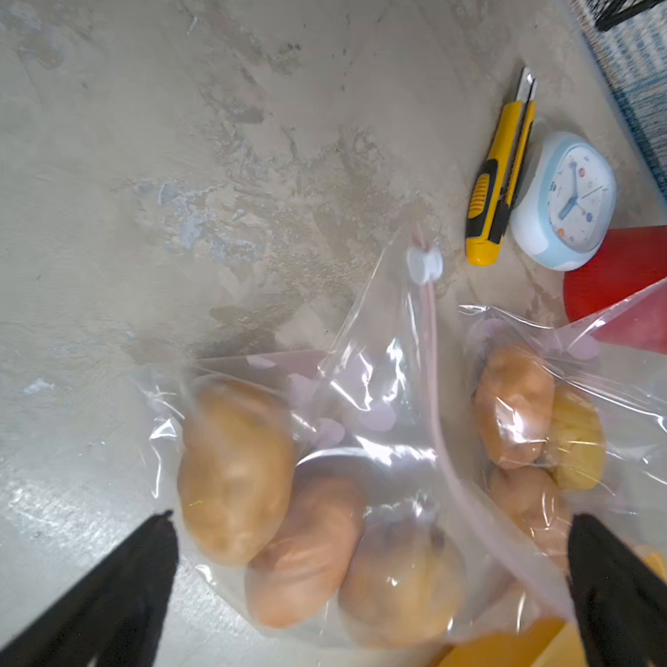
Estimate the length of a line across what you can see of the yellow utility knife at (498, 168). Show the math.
Physical size ≈ 16.2 cm
Edges: (475, 265), (524, 67)
Apparent size = sqrt((524 - 475)^2 + (265 - 67)^2) = 204 px
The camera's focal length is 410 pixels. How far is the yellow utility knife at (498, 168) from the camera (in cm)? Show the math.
Depth = focal length * physical size / apparent size = 410 * 16.2 / 204 = 32.6 cm
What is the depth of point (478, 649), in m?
0.35
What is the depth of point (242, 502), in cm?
21.5
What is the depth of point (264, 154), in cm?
26.9
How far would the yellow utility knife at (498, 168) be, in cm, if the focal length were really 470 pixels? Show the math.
Depth = focal length * physical size / apparent size = 470 * 16.2 / 204 = 37.3 cm
